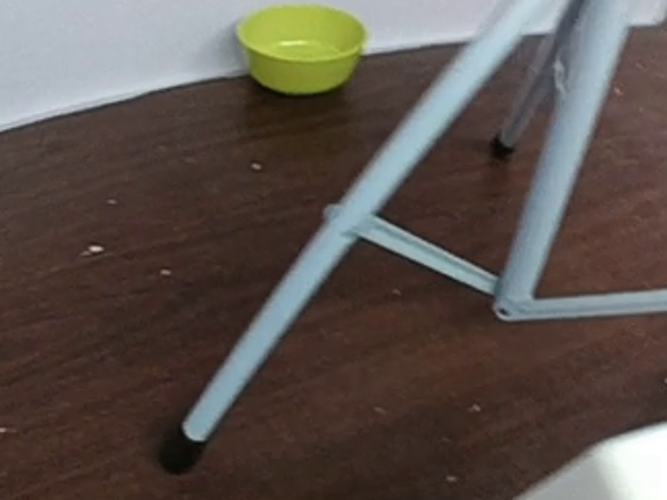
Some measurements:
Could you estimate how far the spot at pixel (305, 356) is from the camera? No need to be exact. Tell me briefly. 16 in or so.
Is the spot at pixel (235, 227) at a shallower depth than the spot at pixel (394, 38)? Yes.
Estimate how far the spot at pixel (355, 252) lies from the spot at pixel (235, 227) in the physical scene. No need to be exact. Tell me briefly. Close to 3 in.
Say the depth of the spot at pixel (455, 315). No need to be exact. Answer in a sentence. Its depth is about 17 in.
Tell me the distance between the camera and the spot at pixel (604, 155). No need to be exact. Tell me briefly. About 22 in.
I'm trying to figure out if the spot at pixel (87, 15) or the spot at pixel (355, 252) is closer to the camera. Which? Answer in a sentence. The spot at pixel (355, 252) is in front.
